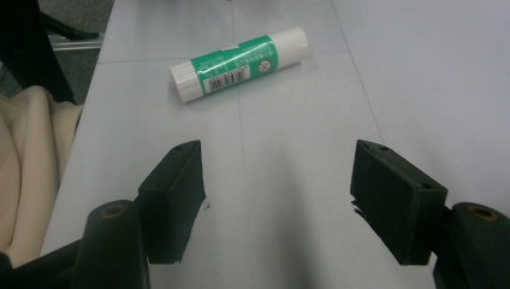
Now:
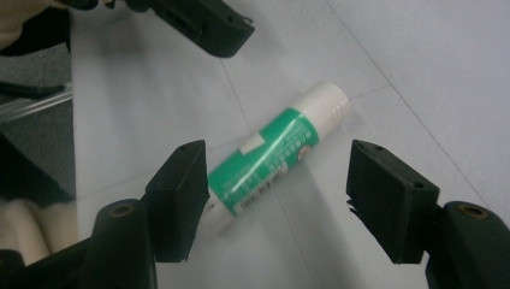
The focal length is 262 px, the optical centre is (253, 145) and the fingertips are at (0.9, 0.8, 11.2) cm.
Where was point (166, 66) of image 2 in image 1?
out of view
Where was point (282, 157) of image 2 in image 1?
[247, 60]
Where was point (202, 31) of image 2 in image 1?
out of view
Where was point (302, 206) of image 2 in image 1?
[255, 113]
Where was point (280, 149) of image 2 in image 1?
[247, 55]
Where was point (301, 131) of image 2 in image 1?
[266, 49]
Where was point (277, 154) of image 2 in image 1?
[244, 57]
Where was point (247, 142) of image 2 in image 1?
[228, 47]
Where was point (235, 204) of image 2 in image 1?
[205, 79]
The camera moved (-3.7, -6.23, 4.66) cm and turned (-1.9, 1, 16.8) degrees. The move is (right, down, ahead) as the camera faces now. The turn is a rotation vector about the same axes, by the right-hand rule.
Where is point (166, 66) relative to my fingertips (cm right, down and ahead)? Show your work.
Match in image 1: out of view, so can't triangulate
Depth ≈ 18.4 cm
Right of the camera = (x - centre x) · depth / focal length = (166 - 253) · 18.4 / 262 = -6.1 cm
Down from the camera = (y - centre y) · depth / focal length = (66 - 145) · 18.4 / 262 = -5.5 cm
From the fingertips = (right, down, depth) - fingertips = (-6.1, -5.5, 18.4) - (0.9, 0.8, 11.2) = (-7.0, -6.3, 7.2) cm
Between the fingers? no
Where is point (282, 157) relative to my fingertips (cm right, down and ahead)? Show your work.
Match in image 1: (247, 60)
Lens distortion: small
Corrected for the turn = (247, 60) rotated by (1.9, -1, -16.8) degrees = (216, 56)
Disparity in y = 56 - 157 = -101 px
Pixels from centre = 56 - 145 = -89 px
Depth = (focal length · move down - pixels from centre · move ahead) / disparity = (262 · (-6.23) - (-89) · 4.66) / (-101) = (-1632.26 - (-414.74)) / (-101) = -1217.52 / (-101) = 12.1 cm
Right of the camera = (x - centre x) · depth / focal length = (282 - 253) · 12.1 / 262 = 1.3 cm
Down from the camera = (y - centre y) · depth / focal length = (157 - 145) · 12.1 / 262 = 0.6 cm
From the fingertips = (right, down, depth) - fingertips = (1.3, 0.6, 12.1) - (0.9, 0.8, 11.2) = (0.4, -0.2, 0.9) cm
Between the fingers? maybe
